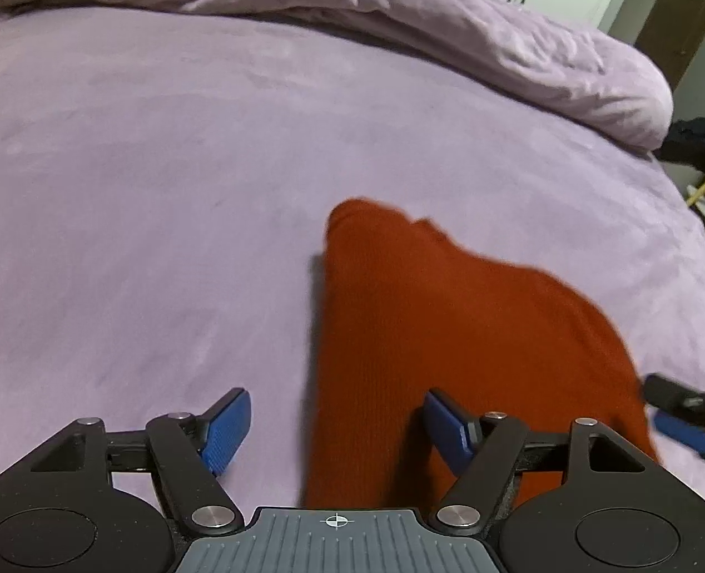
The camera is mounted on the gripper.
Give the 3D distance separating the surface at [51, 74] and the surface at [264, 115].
~31.9cm
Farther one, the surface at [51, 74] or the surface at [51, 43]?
the surface at [51, 43]
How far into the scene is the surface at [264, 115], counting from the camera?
~40.6cm
